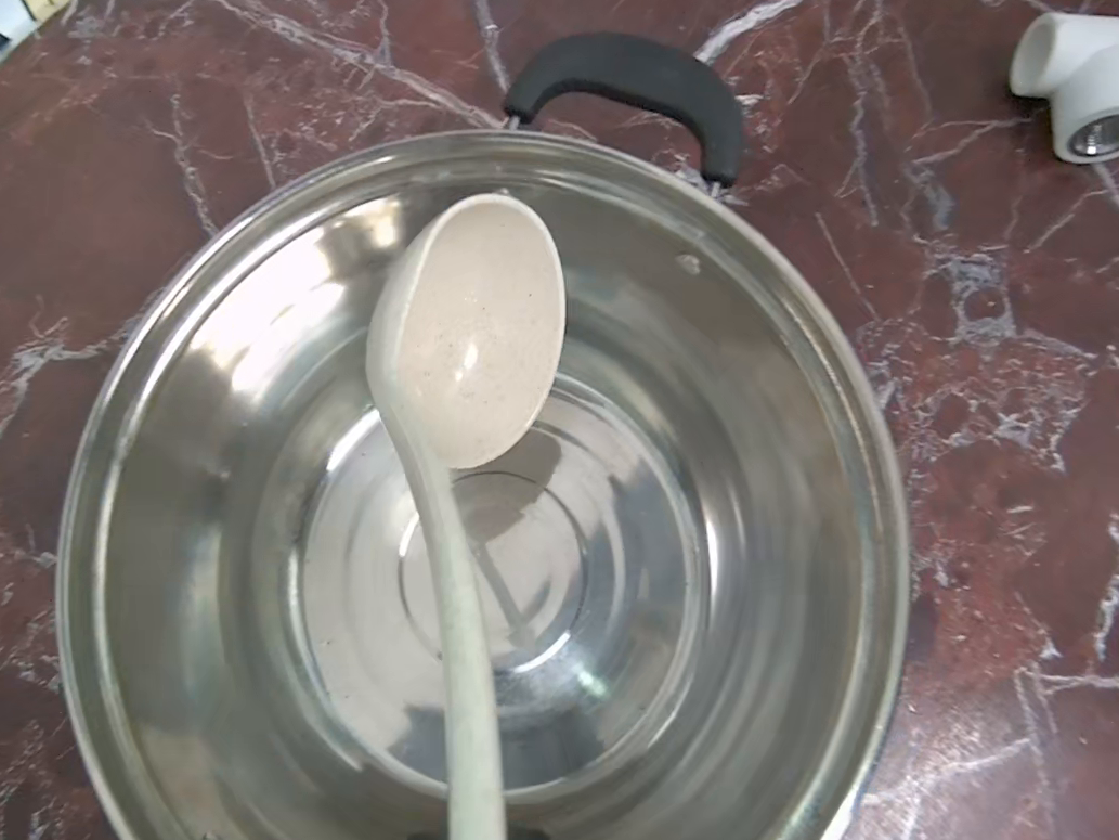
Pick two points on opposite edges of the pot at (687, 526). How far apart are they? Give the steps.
Actual span: about 25.7 cm
Edge pixels: (86, 766), (873, 398)
Apparent span = sqrt((873 - 86)^2 + (766 - 398)^2) = 869 px
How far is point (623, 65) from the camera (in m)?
0.254
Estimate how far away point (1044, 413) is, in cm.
33.3
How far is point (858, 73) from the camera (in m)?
0.387
